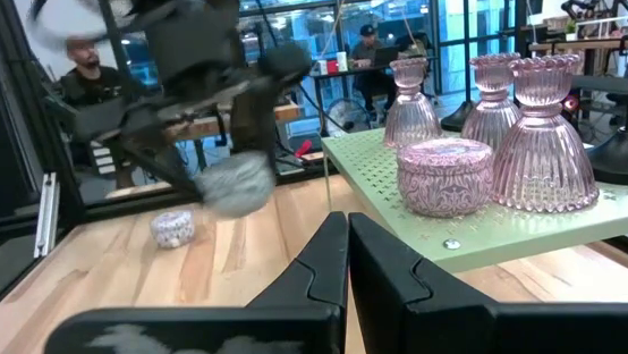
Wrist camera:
Of pixel <355, 1> and pixel <261, 81>, the one nearer the lens is pixel <261, 81>.
Of pixel <18, 301> and pixel <413, 277>, the one nearer the lens is pixel <413, 277>.
Of pixel <600, 266> and pixel <324, 252>, the one nearer the lens is pixel <324, 252>.
